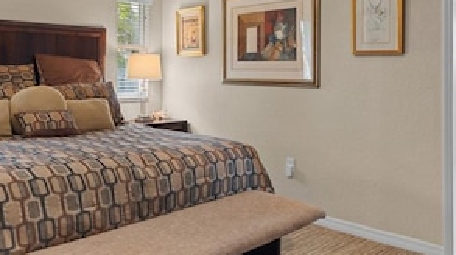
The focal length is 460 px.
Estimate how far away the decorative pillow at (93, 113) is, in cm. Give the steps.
Opposite edges: (67, 109), (111, 109)
True size ~ 34.5 cm
Size in pixels = 111 - 67 = 44 px
Depth = focal length * true size / size in pixels = 460 * 34.5 / 44 = 360.7 cm
